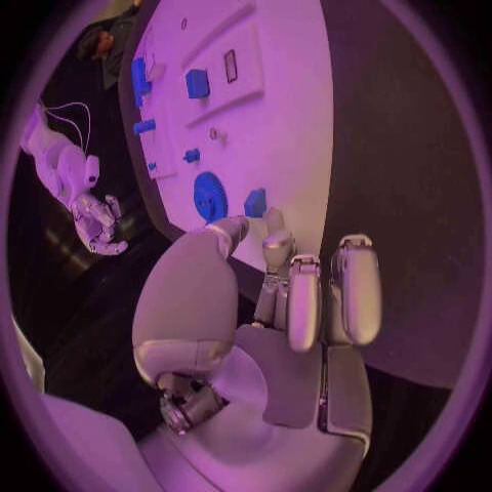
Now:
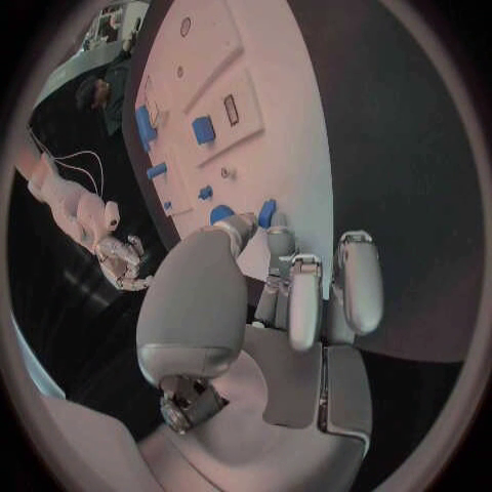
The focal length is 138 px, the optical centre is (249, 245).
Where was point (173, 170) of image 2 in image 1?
[162, 128]
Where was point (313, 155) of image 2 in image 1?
[315, 130]
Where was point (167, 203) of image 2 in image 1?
[152, 164]
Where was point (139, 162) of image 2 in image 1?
[129, 117]
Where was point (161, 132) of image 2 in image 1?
[155, 87]
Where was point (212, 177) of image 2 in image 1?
[201, 139]
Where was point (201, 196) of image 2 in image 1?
[186, 158]
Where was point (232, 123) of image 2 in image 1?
[229, 80]
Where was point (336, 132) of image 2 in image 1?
[345, 112]
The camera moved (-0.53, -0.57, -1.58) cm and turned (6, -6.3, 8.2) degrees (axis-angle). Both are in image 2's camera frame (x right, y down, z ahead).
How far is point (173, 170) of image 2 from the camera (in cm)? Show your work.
Same point in image 1: (162, 128)
Lens distortion: too large to triangulate
Depth by eye ≈ 21.7 cm
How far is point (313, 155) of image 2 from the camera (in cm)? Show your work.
Same point in image 1: (315, 130)
Lens distortion: too large to triangulate
Depth by eye ≈ 9.8 cm
